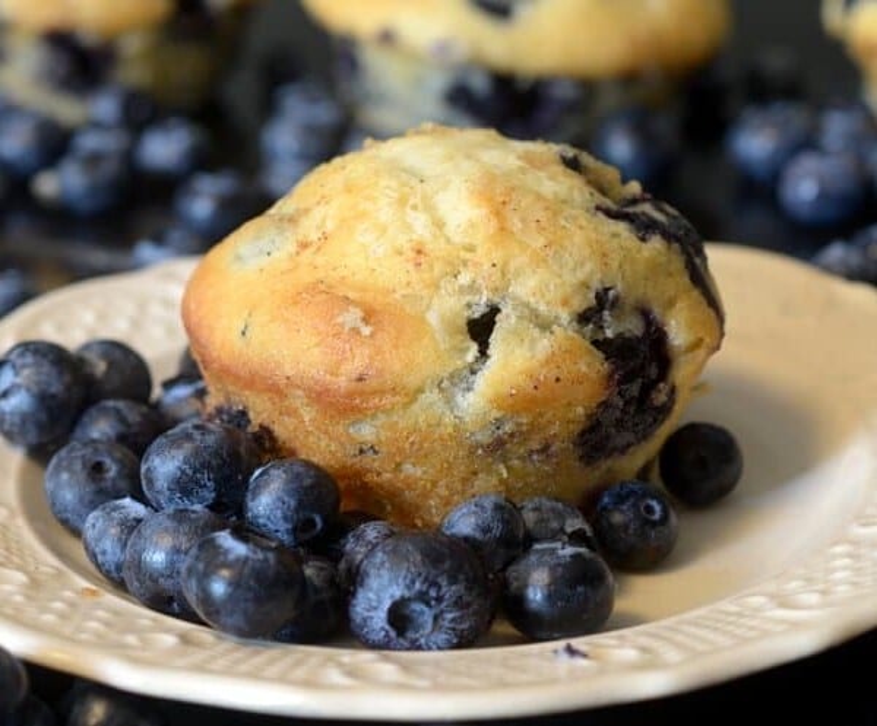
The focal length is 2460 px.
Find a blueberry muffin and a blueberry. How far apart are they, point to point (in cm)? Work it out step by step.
Blueberry muffin: pixel (459, 323), depth ≈ 30.4 cm
Blueberry: pixel (420, 595), depth ≈ 27.8 cm
Difference across the image ≈ 3.2 cm
Depth difference = 30.4 - 27.8 = 2.6 cm
Total distance = sqrt(difference across the image^2 + depth difference^2) = sqrt(3.2^2 + 2.6^2) = 4.1 cm
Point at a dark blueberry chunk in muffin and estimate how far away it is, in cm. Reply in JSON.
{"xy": [630, 392], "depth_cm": 31.0}
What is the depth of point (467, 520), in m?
0.292
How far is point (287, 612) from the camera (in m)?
0.276
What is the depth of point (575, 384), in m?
0.303
